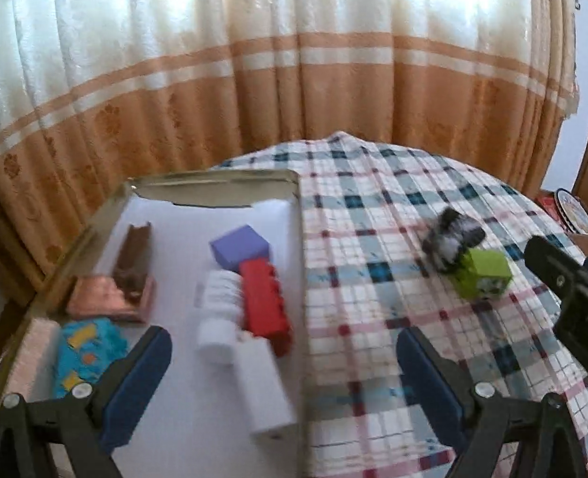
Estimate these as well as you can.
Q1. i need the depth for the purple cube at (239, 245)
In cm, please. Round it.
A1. 23 cm

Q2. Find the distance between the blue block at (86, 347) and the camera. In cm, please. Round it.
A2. 14 cm

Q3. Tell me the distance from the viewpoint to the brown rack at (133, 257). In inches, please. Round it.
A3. 8 in

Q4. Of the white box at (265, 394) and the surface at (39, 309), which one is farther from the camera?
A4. the surface at (39, 309)

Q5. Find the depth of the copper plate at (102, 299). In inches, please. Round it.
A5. 7 in

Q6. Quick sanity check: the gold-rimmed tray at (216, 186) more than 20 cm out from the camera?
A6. yes

